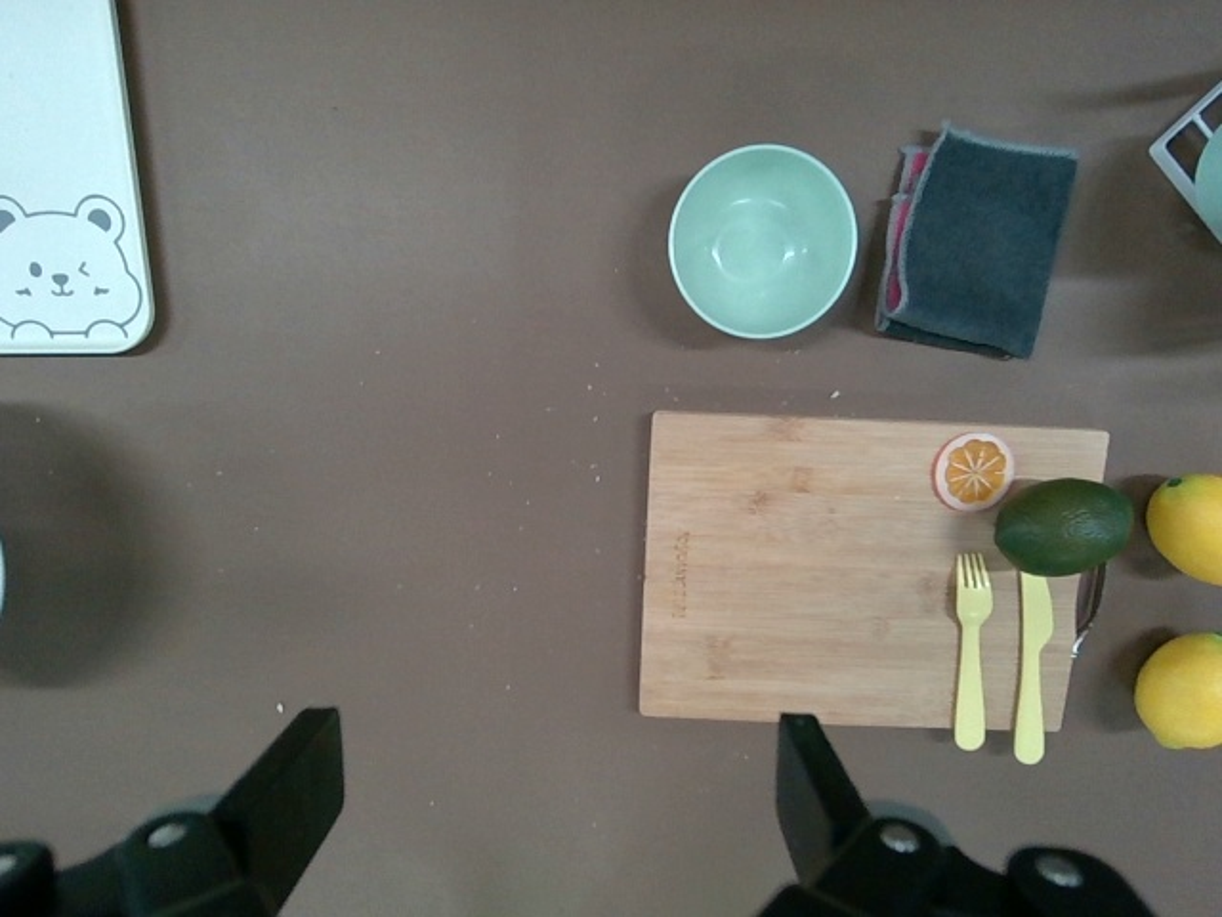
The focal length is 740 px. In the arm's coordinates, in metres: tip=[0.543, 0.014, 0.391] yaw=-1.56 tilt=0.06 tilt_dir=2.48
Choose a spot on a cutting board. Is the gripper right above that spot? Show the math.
Cutting board: at (804, 543)
Spot straight below the gripper: (614, 457)
Offset right in the image ≈ 0.139 m
Offset up in the image ≈ -0.062 m
Image right, in the arm's axes = (cos(yaw), sin(yaw)) = (cos(-1.56), sin(-1.56)) = (0.011, -1.000)
Image up, in the arm's axes = (-sin(yaw), cos(yaw)) = (1.000, 0.011)
Move = offset right · image right + offset up · image up = 0.139 · (0.011, -1.000) + (-0.062) · (1.000, 0.011) = (-0.060, -0.140) m
Target = tip + move = (0.543, 0.014) + (-0.060, -0.140) = (0.483, -0.126) m
Distance to move = √((-0.060)² + (-0.140)²) = 0.152 m
Lined up (within 0.02 m)? 0.152 ≥ 0.02, so no
